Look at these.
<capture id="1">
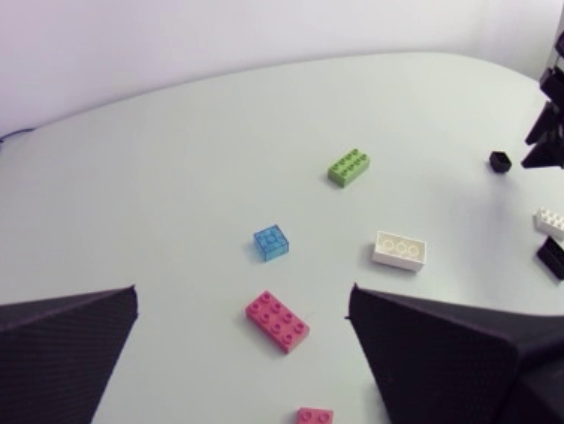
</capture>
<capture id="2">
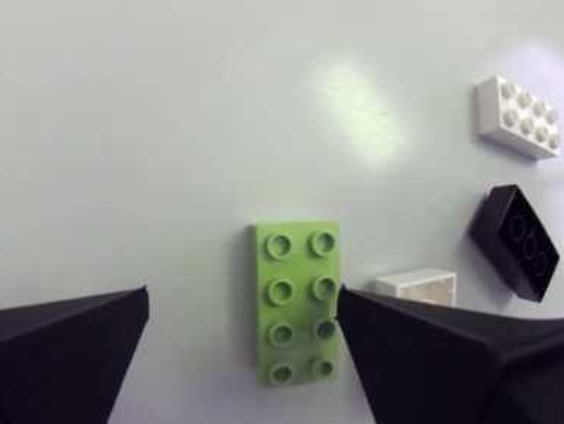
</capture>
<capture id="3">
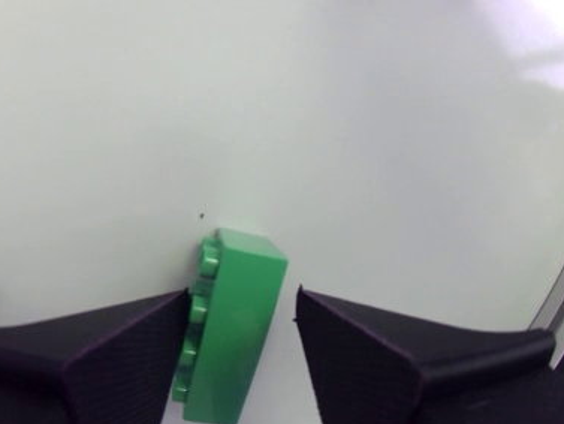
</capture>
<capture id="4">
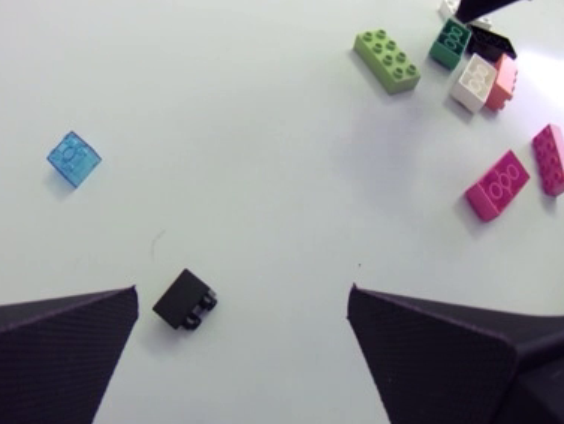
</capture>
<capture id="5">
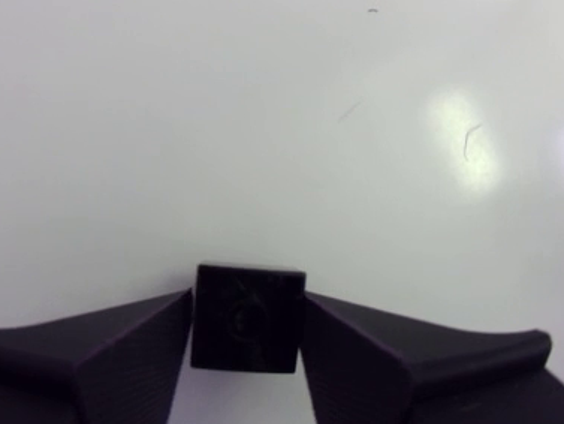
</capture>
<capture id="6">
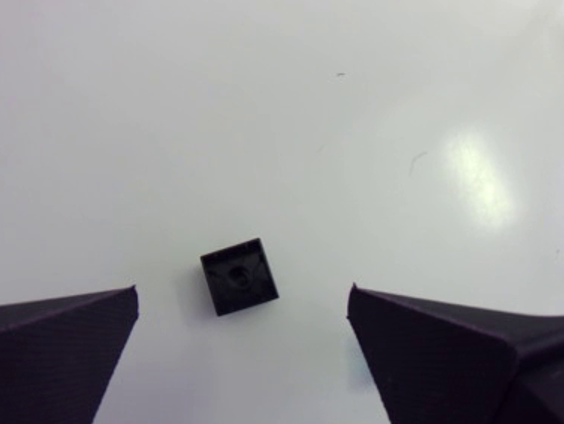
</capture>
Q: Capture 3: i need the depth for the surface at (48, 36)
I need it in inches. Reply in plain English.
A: Somewhere near 3.7 inches.
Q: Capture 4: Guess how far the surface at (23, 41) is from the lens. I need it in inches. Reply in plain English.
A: About 11.3 inches from the camera.
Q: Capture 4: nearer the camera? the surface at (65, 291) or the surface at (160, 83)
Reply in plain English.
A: the surface at (65, 291)
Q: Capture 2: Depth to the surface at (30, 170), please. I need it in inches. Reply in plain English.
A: 4.6 inches or so.
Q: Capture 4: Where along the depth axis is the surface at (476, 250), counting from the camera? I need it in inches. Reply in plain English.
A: Around 9.2 inches.
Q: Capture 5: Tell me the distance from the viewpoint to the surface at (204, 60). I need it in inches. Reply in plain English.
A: Somewhere near 5.2 inches.
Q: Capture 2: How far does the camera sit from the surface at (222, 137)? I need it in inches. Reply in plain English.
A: It's about 5.3 inches away.
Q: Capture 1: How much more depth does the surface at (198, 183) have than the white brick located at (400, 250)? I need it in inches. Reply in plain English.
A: by 3.5 inches
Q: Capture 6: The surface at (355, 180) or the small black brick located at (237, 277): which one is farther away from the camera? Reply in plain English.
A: I think the surface at (355, 180).
